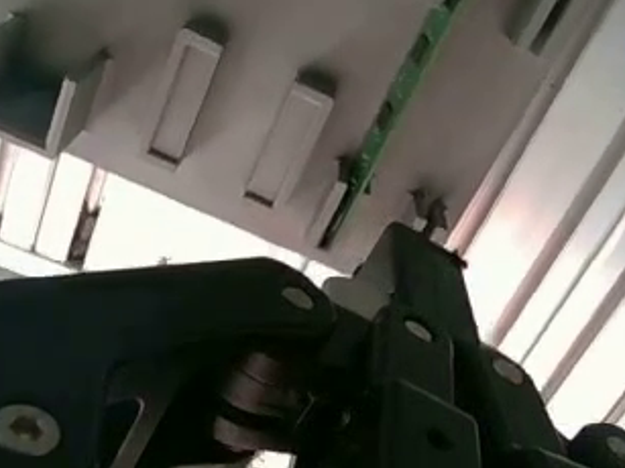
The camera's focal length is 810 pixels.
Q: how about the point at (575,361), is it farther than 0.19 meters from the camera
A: yes
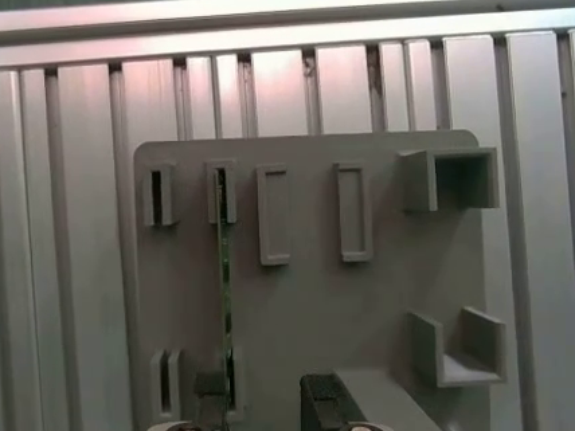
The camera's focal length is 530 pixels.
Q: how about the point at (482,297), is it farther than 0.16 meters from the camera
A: yes
